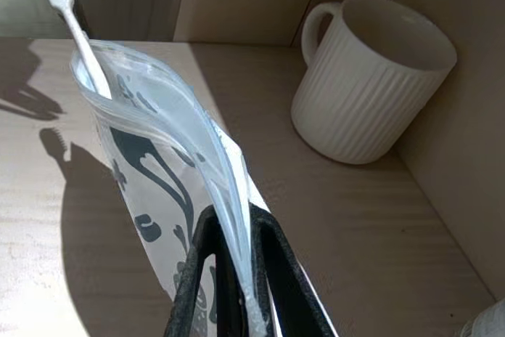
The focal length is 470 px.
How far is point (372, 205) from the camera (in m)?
0.364
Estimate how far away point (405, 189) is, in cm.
38.5
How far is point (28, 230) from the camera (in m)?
0.282
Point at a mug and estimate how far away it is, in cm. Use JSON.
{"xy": [382, 59], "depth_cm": 30.5}
